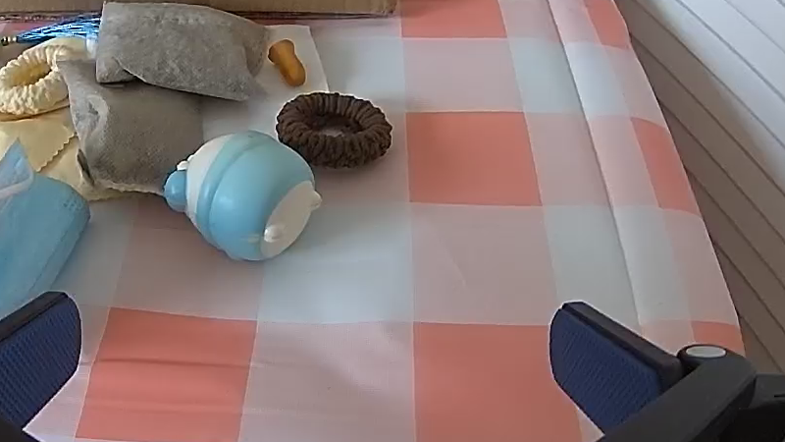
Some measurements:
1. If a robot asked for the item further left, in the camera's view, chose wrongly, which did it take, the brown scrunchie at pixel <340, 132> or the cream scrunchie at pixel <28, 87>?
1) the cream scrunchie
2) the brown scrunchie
2) the brown scrunchie
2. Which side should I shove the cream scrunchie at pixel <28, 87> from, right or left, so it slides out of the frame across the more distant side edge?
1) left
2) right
1) left
